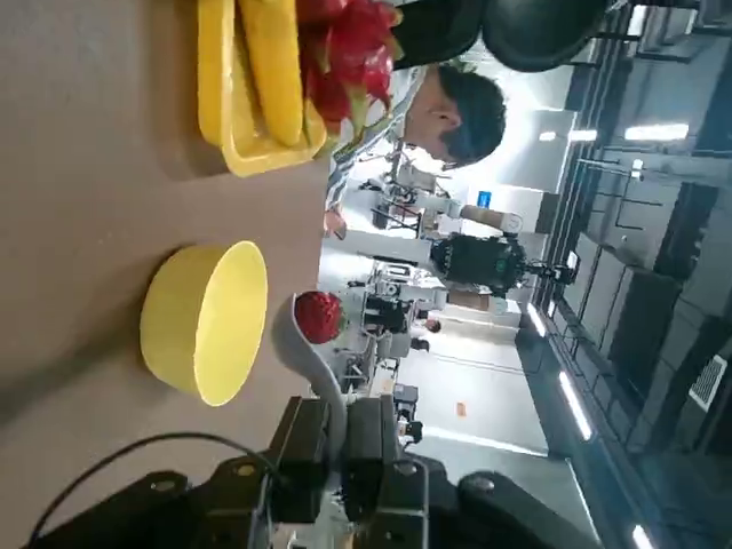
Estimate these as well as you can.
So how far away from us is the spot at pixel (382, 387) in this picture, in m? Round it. 2.69
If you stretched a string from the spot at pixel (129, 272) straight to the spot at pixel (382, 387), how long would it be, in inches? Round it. 99
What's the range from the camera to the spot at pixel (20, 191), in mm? 188
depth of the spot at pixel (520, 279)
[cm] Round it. 222
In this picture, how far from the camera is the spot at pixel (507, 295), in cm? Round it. 227
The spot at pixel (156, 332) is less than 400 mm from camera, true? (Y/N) Y
